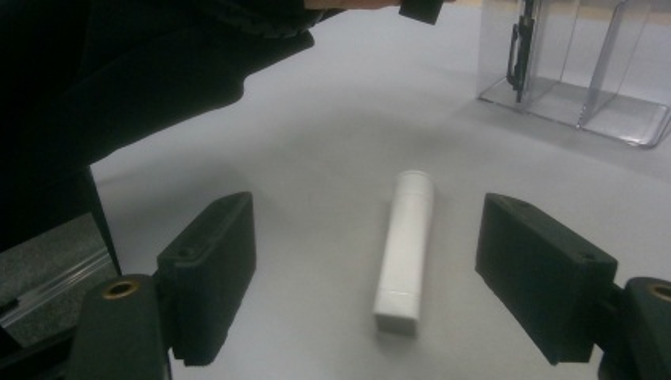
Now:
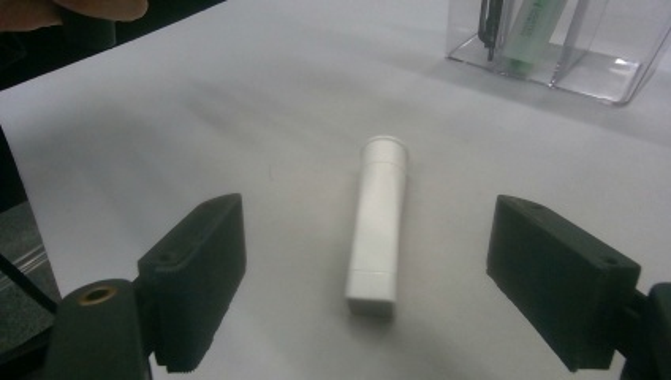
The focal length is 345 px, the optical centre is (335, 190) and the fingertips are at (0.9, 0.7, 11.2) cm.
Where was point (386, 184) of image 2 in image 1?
[414, 214]
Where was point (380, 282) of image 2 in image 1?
[405, 301]
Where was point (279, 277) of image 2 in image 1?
[315, 295]
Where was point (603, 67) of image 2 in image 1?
[631, 110]
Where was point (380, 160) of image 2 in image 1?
[409, 192]
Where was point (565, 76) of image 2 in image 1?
[592, 118]
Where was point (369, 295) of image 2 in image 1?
[394, 312]
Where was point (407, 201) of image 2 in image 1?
[434, 231]
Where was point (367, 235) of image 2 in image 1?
[395, 258]
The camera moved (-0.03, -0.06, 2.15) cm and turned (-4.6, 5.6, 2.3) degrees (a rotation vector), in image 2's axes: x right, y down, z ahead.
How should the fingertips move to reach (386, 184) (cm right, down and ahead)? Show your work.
In image 1: (414, 214)
Lens distortion: small
Without the rotation = (414, 214) rotated by (4.6, -5.6, -2.3) degrees = (379, 184)
Shift in x = 379 − 386 = -7 px, too small to triangulate
Depth ≈ 16.2 cm
Right of the camera = (x − centre x) × depth ÷ focal length = (386 − 335) × 16.2 ÷ 345 = 2.4 cm
Down from the camera = (y − centre y) × depth ÷ focal length = (184 − 190) × 16.2 ÷ 345 = -0.3 cm
From the fingertips = (right, down, depth) − fingertips = (2.4, -0.3, 16.2) − (0.9, 0.7, 11.2) = (1.5, -1.0, 5.0) cm
Between the fingers? no
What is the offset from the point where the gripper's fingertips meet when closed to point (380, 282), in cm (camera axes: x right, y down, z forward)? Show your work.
In image 1: (405, 301)
Lens distortion: small
Without the rotation = (405, 301) rotated by (4.6, -5.6, -2.3) degrees = (373, 268)
Shift in y = 268 − 282 = -14 px
Pixels from centre = 268 − 190 = 78 px
Depth = (focal length × move down − pixels from centre × move ahead) ÷ shift = (345 × (-0.06) − 78 × 2.15) ÷ (-14) = (-20.7 − 167.7) ÷ (-14) = -188.4 ÷ (-14) = 13.5 cm
Right of the camera = (x − centre x) × depth ÷ focal length = (380 − 335) × 13.5 ÷ 345 = 1.8 cm
Down from the camera = (y − centre y) × depth ÷ focal length = (282 − 190) × 13.5 ÷ 345 = 3.6 cm
From the fingertips = (right, down, depth) − fingertips = (1.8, 3.6, 13.5) − (0.9, 0.7, 11.2) = (0.9, 2.9, 2.3) cm
Between the fingers? no
